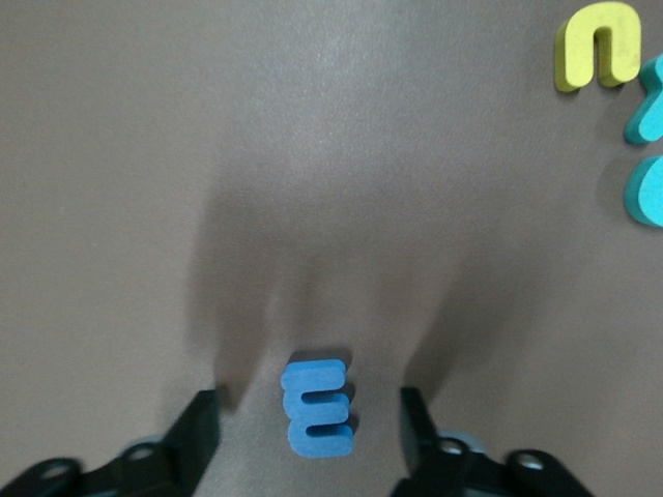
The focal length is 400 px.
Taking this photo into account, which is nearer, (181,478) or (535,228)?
(181,478)

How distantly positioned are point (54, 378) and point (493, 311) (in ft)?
0.563

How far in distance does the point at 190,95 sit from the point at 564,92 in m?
0.128

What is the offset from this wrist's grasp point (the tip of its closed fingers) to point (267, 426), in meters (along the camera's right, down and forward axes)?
(-0.016, 0.006, -0.008)

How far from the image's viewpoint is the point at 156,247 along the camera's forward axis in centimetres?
14.8

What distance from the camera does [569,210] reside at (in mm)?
139

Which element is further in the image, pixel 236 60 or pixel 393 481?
pixel 393 481

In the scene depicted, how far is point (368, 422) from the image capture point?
0.155m

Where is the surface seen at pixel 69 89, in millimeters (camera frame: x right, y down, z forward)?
(-94, -58, 141)

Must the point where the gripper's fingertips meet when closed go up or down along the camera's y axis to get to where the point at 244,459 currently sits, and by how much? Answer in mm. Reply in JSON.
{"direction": "down", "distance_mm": 20}

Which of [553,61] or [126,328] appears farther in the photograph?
[126,328]

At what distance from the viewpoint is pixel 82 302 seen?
0.152 metres

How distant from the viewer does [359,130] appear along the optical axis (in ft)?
0.455

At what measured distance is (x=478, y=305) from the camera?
146 millimetres

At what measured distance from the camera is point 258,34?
13.5 centimetres

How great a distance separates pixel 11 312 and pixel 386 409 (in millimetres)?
150

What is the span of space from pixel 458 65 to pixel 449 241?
0.060 meters

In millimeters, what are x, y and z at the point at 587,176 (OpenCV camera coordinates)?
(87, -26, 137)

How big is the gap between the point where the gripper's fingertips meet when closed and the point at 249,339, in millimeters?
39

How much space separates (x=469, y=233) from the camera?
5.59 inches

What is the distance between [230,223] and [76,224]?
58 mm

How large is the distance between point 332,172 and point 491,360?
9.1 cm

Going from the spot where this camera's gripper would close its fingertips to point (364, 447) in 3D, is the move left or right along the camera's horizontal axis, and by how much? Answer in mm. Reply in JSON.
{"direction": "right", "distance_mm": 22}

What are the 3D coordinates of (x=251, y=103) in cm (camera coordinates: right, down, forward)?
(-2.9, -5.2, 13.9)

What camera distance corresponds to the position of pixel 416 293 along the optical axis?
14.6 centimetres
